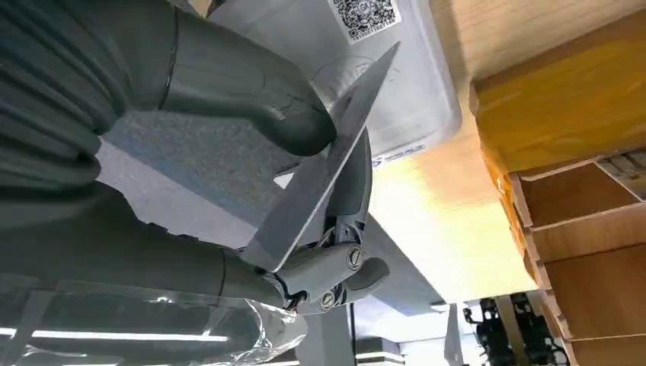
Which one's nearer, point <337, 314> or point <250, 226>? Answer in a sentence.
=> Depth-wise, of point <337, 314> and point <250, 226>, the nearer is point <337, 314>.
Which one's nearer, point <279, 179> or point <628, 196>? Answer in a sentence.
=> Depth-wise, of point <279, 179> and point <628, 196>, the nearer is point <628, 196>.
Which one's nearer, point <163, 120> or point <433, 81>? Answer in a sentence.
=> Depth-wise, of point <163, 120> and point <433, 81>, the nearer is point <433, 81>.
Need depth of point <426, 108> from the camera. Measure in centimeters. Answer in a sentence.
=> The range from the camera to point <426, 108> is 17.4 centimetres.
